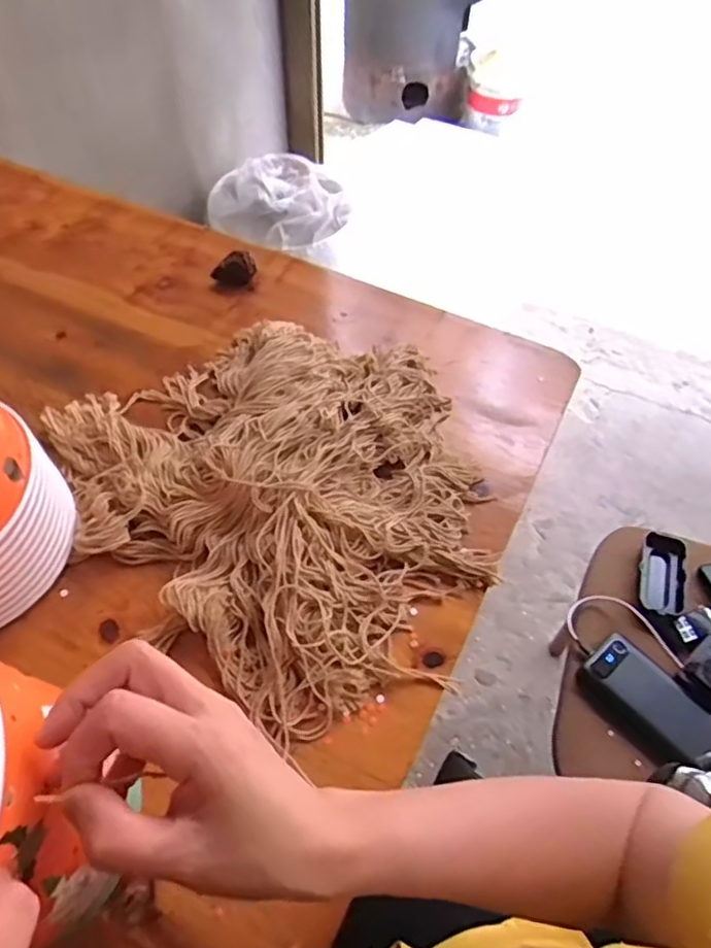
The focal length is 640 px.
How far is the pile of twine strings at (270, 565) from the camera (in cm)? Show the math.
Opposite edges: (213, 356), (354, 714)
Actual size ≈ 29.7 cm
Apparent size = √((354 - 213)² + (714 - 356)²) = 385 px
Distance = focal length × actual size / apparent size = 640 × 29.7 / 385 = 49.4 cm
